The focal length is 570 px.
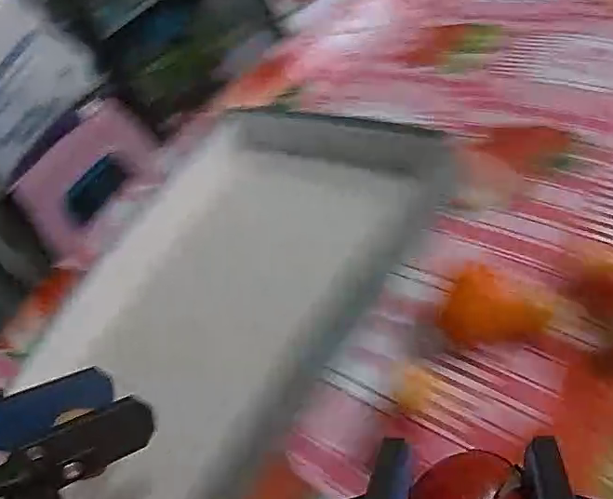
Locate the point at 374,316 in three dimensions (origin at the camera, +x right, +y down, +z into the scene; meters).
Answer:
(0.029, 0.029, 0.248)

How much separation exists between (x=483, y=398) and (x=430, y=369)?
26mm

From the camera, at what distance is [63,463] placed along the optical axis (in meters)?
0.173

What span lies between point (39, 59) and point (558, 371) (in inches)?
58.90

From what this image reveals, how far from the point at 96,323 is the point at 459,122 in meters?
0.256

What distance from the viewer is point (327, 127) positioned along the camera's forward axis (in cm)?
31.5

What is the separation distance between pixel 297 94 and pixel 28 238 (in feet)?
4.301

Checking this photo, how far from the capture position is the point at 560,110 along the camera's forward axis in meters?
0.287

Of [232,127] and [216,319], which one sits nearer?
[216,319]

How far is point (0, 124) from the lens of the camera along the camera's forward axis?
4.420 ft

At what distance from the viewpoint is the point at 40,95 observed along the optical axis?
1370 millimetres

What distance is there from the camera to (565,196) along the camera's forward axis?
0.244 meters

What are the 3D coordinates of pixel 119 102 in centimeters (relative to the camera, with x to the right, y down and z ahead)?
(-52.0, -38.7, 147.0)

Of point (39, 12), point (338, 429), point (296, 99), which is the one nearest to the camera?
point (338, 429)

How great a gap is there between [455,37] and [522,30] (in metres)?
0.049

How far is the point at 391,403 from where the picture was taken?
0.217 meters

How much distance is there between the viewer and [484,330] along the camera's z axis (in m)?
0.212

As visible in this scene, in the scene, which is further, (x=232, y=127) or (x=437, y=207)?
(x=232, y=127)

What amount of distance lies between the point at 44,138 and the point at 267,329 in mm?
1378

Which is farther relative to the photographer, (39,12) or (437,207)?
(39,12)

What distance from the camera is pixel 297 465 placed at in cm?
21.8

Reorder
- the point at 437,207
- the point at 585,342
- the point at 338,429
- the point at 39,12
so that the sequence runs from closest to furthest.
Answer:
the point at 585,342 < the point at 338,429 < the point at 437,207 < the point at 39,12

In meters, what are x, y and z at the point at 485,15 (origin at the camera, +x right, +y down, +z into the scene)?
(0.124, -0.179, 0.396)
